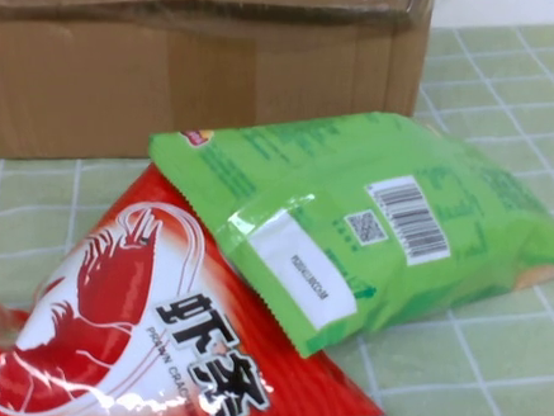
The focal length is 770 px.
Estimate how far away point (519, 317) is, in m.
0.38
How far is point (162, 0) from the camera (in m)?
0.41
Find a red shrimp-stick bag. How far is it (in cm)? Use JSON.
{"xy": [117, 383], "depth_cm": 26.6}
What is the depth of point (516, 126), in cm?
50.8
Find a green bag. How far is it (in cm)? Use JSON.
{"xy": [363, 221], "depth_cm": 30.3}
